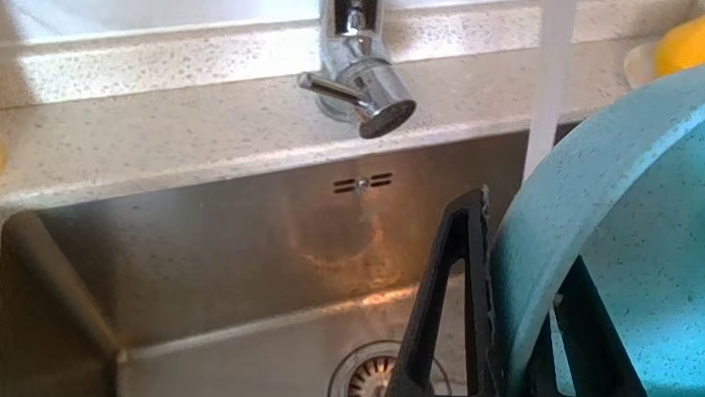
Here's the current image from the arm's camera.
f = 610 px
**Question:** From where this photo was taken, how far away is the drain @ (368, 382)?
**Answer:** About 57.0 cm.

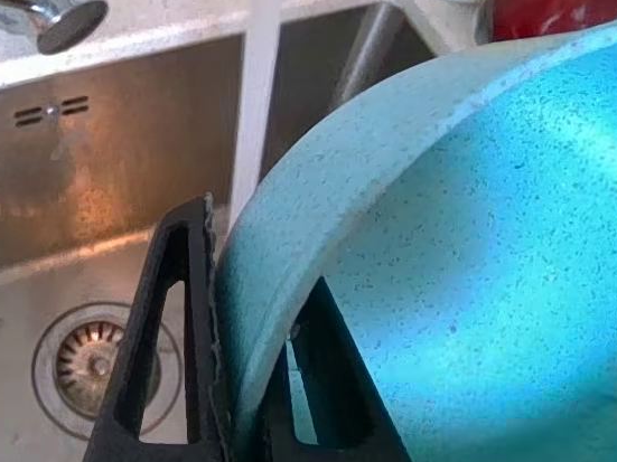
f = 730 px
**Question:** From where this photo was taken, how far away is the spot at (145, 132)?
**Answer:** About 50.8 cm.

